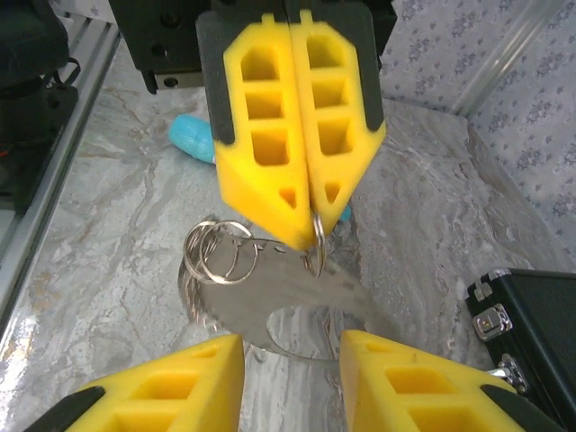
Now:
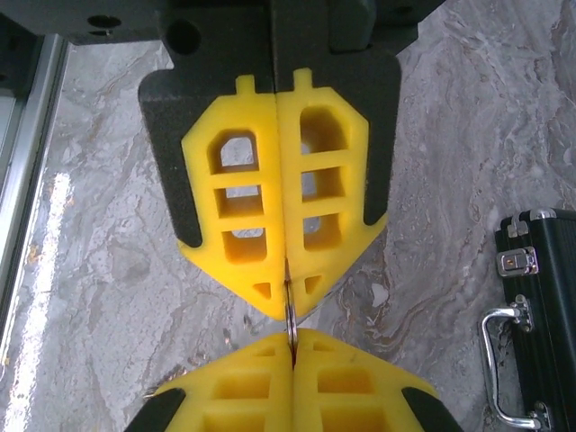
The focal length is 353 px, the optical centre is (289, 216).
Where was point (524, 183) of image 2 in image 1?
[479, 257]
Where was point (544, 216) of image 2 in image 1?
[501, 274]
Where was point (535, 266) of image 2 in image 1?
[509, 321]
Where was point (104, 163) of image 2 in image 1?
[92, 260]
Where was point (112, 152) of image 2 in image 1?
[100, 250]
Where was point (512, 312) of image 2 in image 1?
[503, 373]
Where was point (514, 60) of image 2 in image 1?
[443, 165]
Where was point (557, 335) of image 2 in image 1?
[551, 386]
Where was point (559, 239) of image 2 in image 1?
[520, 293]
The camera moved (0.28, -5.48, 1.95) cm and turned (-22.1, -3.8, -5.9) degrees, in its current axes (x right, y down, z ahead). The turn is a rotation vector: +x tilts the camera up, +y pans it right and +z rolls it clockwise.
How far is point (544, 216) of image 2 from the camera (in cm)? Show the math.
Same point in image 1: (501, 274)
Lens distortion: small
Corrected for the turn = (501, 274) rotated by (22.1, 3.8, 5.9) degrees = (534, 160)
Disparity in y = 160 - 216 = -56 px
Pixels from centre = 160 - 216 = -56 px
Depth = (focal length * move down - pixels from centre * move ahead) / disparity = (353 * (-5.48) - (-56) * 1.95) / (-56) = (-1934.44 - (-109.2)) / (-56) = -1825.24 / (-56) = 32.6 cm
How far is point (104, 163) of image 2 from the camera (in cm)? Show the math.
Same point in image 1: (92, 260)
Lens distortion: small
Corrected for the turn = (92, 260) rotated by (22.1, 3.8, 5.9) degrees = (119, 103)
Disparity in y = 103 - 163 = -60 px
Pixels from centre = 103 - 216 = -113 px
Depth = (focal length * move down - pixels from centre * move ahead) / disparity = (353 * (-5.48) - (-113) * 1.95) / (-60) = (-1934.44 - (-220.35)) / (-60) = -1714.09 / (-60) = 28.6 cm
